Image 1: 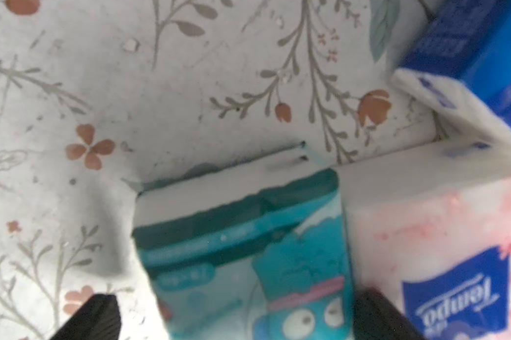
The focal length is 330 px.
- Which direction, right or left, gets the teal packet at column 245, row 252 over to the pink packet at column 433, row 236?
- Right.
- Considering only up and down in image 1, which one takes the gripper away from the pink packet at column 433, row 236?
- Down.
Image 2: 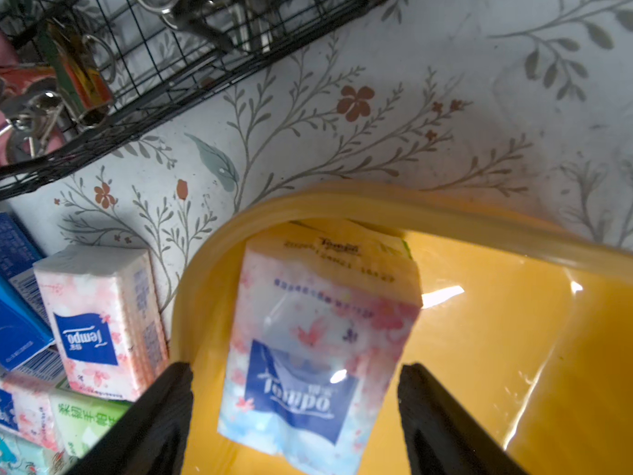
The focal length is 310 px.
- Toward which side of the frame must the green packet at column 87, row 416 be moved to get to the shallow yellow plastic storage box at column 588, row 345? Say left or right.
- Right.
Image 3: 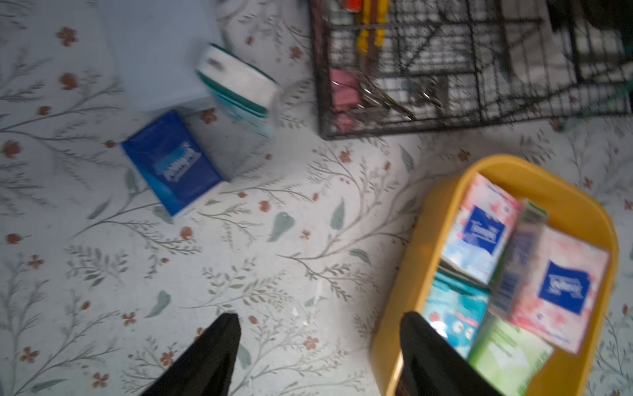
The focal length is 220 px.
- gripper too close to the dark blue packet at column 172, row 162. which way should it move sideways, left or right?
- Right.
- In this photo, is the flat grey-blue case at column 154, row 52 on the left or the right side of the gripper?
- Left.
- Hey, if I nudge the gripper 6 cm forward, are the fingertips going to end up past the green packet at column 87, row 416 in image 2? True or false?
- True.
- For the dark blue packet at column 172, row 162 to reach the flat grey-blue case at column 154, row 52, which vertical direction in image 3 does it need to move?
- Up.
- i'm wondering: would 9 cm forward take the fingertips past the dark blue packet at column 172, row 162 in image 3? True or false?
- False.
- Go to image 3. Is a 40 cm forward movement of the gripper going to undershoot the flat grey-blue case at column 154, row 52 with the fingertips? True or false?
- False.
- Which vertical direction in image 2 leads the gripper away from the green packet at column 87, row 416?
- Up.
